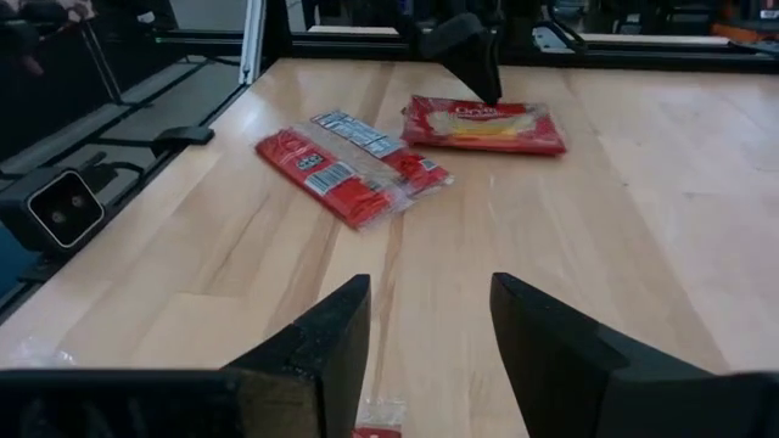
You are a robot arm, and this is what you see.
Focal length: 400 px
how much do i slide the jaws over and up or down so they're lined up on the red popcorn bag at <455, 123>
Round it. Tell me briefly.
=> Just 0.05 metres right and 0.01 metres up.
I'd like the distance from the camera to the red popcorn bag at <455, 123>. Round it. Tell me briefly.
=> Looks like 0.40 metres.
